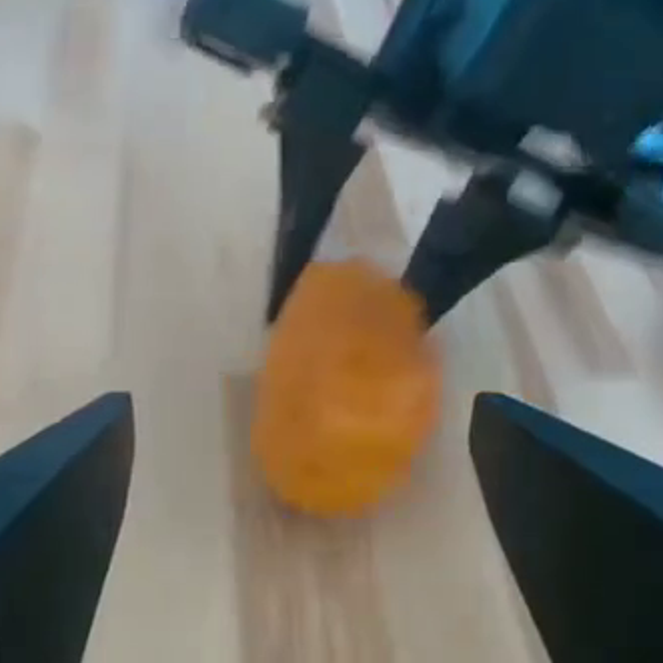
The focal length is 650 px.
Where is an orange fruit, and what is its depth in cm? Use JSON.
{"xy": [351, 381], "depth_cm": 19.0}
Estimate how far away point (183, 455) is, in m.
0.221
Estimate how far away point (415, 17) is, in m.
0.192
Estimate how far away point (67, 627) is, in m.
0.078
